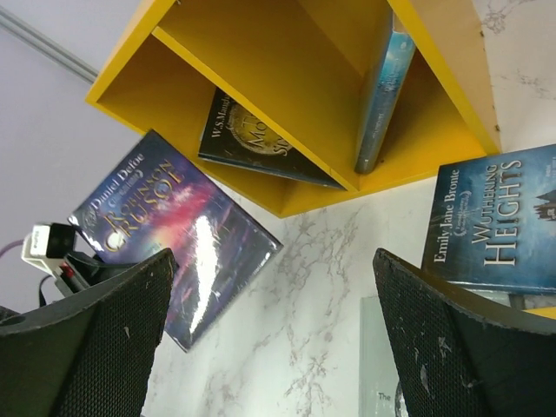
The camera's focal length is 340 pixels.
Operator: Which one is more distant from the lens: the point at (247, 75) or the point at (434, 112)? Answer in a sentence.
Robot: The point at (434, 112) sits farther back.
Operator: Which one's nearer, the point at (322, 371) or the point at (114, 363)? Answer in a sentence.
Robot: That's the point at (114, 363).
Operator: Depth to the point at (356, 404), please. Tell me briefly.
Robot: Estimated at 36.5 cm.
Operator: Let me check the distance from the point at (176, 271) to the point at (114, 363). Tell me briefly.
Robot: About 28.0 cm.
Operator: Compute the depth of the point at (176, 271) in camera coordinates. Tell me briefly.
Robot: About 36.6 cm.
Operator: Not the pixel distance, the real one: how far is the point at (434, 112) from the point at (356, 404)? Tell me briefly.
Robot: Around 37.1 cm, point to point.
